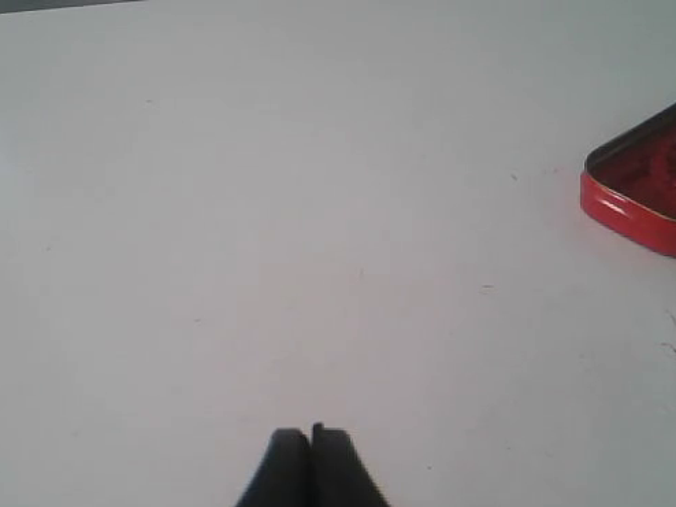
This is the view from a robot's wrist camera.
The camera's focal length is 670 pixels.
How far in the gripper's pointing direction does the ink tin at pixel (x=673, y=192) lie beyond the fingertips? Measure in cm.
25.0 centimetres.
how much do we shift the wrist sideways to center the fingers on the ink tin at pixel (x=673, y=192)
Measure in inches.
7.6 inches right.
